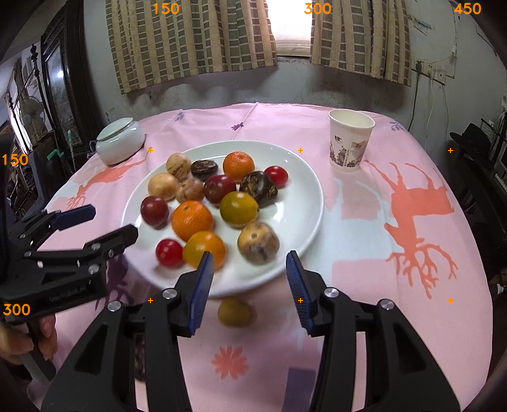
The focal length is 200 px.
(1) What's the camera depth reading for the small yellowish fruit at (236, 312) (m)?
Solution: 0.144
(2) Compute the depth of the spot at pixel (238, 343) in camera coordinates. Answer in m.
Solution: 0.140
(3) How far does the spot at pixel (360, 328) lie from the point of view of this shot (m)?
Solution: 0.063
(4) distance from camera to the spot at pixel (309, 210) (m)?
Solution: 0.210
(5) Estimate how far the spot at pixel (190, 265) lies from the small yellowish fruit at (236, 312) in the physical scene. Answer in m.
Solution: 0.064
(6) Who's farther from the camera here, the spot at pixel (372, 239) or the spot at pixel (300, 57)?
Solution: spot at pixel (300, 57)
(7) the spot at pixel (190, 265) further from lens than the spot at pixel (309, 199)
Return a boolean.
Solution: False
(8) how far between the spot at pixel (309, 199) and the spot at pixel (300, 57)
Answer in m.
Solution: 0.824
